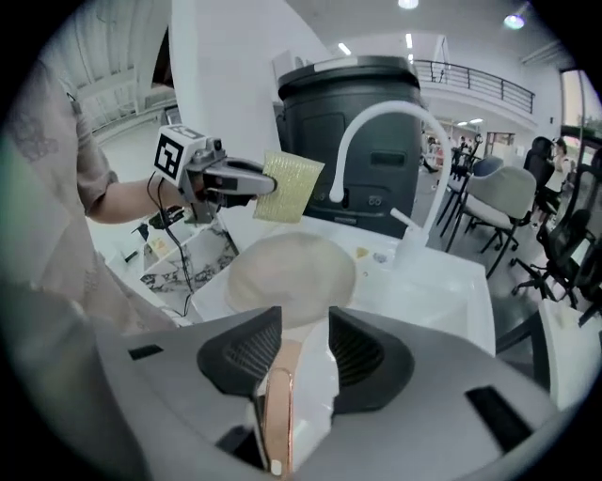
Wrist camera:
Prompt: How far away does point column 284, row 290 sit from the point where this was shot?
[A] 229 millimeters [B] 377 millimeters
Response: B

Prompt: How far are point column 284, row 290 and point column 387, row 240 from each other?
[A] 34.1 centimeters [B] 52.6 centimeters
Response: A

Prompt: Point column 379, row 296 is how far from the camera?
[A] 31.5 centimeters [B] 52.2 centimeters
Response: A

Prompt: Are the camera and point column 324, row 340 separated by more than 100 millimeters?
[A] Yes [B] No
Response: A

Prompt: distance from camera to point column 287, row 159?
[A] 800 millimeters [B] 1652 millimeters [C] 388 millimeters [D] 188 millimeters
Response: D

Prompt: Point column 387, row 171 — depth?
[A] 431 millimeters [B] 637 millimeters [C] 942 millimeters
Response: A

